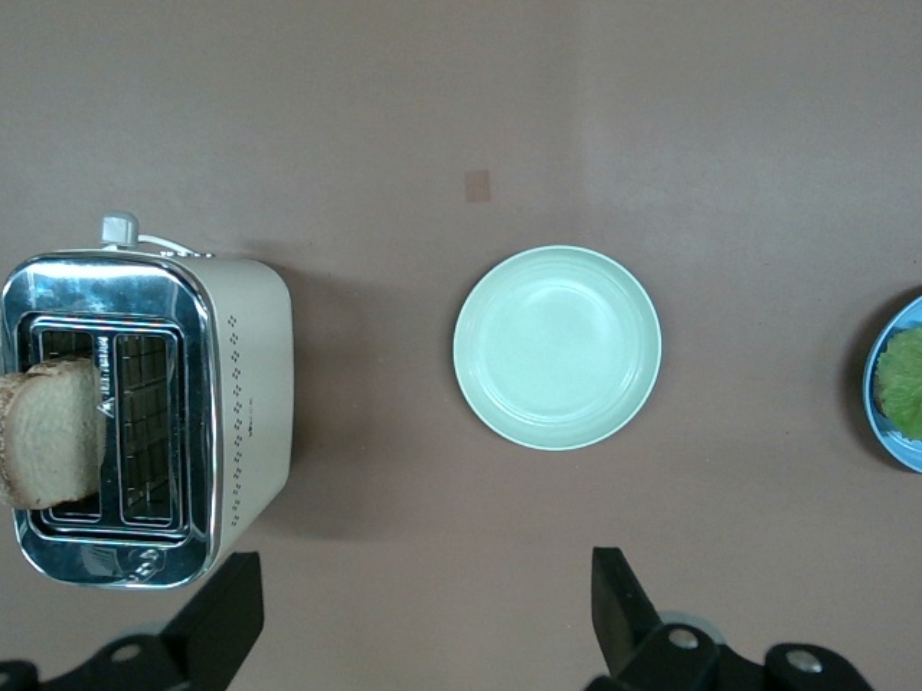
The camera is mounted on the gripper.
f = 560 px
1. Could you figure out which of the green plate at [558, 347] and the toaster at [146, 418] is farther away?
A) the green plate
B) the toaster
A
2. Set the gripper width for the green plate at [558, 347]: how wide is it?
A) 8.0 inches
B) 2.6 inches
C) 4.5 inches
A
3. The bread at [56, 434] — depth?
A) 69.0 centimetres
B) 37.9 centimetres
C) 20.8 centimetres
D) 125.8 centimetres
B
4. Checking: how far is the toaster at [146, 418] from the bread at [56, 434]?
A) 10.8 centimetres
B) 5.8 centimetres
B
